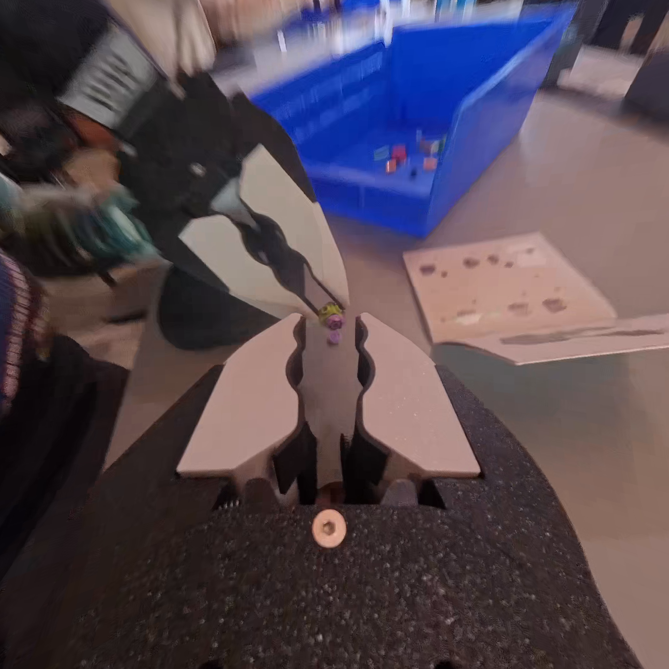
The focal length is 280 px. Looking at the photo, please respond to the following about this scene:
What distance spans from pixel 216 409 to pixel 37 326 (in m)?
0.21

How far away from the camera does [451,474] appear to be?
0.207 ft

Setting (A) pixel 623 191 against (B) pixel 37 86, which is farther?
(A) pixel 623 191

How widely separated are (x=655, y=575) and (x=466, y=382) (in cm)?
10.4

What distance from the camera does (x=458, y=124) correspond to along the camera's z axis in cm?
18.4

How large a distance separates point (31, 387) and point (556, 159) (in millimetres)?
527

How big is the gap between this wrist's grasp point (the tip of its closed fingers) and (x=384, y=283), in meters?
0.11

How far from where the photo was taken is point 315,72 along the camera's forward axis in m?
0.32

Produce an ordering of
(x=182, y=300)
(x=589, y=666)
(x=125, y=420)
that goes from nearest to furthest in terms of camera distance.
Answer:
(x=589, y=666)
(x=125, y=420)
(x=182, y=300)

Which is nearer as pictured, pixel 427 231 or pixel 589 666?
pixel 589 666

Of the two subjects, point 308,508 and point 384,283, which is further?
point 384,283

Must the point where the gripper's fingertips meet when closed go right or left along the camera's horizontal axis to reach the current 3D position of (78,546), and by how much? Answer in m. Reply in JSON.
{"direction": "left", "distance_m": 0.044}

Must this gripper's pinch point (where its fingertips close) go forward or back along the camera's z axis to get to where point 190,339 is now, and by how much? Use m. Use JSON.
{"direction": "forward", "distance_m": 0.072}

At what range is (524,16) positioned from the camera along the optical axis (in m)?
0.31

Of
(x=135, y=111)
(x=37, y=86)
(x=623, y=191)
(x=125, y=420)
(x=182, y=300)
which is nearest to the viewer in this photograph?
(x=37, y=86)

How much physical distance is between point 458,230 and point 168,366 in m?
0.28

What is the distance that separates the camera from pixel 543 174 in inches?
11.98

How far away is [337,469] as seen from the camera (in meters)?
0.16

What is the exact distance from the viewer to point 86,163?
9.493 feet

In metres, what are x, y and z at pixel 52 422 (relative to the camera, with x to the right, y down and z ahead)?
(-0.190, 0.060, 0.190)

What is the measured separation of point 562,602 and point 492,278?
0.707 feet

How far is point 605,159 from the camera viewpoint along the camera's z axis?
0.996ft

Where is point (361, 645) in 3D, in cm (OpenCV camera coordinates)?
(0.4, 4.2, 3.8)

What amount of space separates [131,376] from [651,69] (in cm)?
64.2

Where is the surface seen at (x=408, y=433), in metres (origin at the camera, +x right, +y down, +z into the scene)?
(0.019, 0.025, 0.072)

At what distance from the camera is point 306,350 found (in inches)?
8.21

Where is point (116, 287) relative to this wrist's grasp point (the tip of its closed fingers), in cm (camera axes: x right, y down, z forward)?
(-29.0, -5.4, 23.2)
